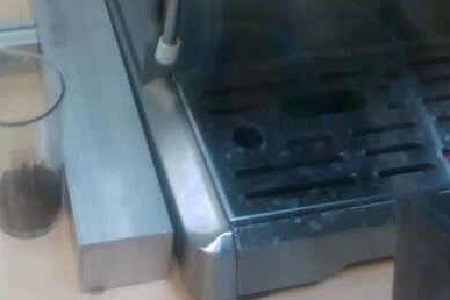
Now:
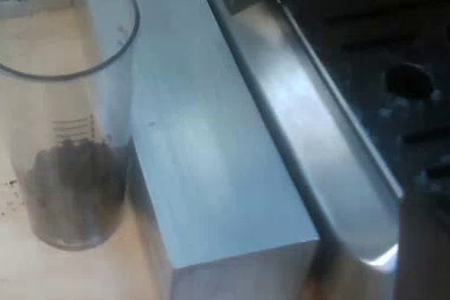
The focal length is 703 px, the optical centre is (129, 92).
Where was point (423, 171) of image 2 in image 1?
[244, 193]
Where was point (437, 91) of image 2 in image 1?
[265, 143]
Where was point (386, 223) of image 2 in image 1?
[216, 225]
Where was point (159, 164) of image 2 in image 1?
[80, 181]
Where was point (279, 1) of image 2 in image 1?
[173, 79]
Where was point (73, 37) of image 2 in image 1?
[30, 97]
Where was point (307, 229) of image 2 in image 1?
[167, 225]
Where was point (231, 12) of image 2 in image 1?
[142, 83]
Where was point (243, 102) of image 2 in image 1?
[140, 145]
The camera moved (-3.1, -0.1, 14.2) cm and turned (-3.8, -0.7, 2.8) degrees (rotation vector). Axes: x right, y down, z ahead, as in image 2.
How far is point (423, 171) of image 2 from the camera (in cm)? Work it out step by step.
Match in image 1: (244, 193)
Lens distortion: small
With the camera's turn undone = (244, 193) rotated by (3.8, 0.7, -2.8) degrees = (256, 140)
Shift in x = 256 − 423 = -167 px
Pixels from centre = 256 − 129 = 127 px
Depth = (focal length × move right − pixels from centre × move ahead) / shift = (703 × (-3.1) − 127 × 14.2) / (-167) = (-2179.3 − 1803.4) / (-167) = -3982.7 / (-167) = 23.8 cm
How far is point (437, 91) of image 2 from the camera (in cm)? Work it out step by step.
Match in image 1: (265, 143)
Lens distortion: small
With the camera's turn undone = (265, 143) rotated by (3.8, 0.7, -2.8) degrees = (275, 89)
Shift in x = 275 − 437 = -162 px
Pixels from centre = 275 − 129 = 146 px
Depth = (focal length × move right − pixels from centre × move ahead) / shift = (703 × (-3.1) − 146 × 14.2) / (-162) = (-2179.3 − 2073.2) / (-162) = -4252.5 / (-162) = 26.2 cm
